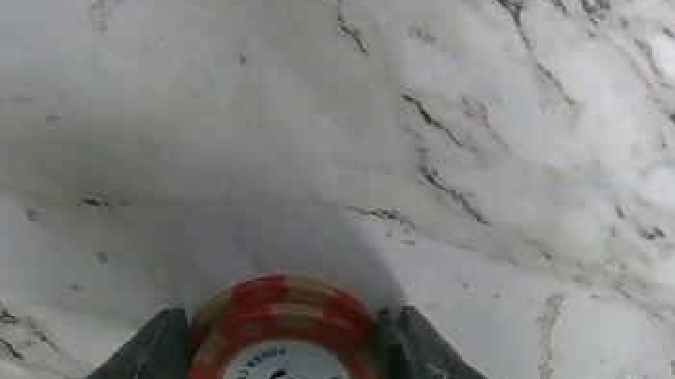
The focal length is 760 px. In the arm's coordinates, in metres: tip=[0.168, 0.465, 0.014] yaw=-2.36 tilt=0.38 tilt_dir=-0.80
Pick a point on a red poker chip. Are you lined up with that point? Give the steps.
Red poker chip: pixel (281, 370)
Spot straight below the gripper: (299, 325)
Gap right in the picture ≈ -0.004 m
Gap up in the picture ≈ -0.006 m
Picture right, in the arm's axes = (cos(yaw), sin(yaw)) = (cos(-2.36), sin(-2.36)) = (-0.710, -0.704)
Picture up, in the arm's axes = (-sin(yaw), cos(yaw)) = (0.704, -0.710)
Move = gap right · picture right + gap up · picture up = -0.004 · (-0.710, -0.704) + (-0.006) · (0.704, -0.710) = (-0.001, 0.007) m
Goal = tip + move = (0.168, 0.465) + (-0.001, 0.007) = (0.167, 0.472) m
Length of the move = √((-0.001)² + 0.007²) = 0.007 m
Lined up (within 0.02 m)? 0.007 < 0.02, so yes
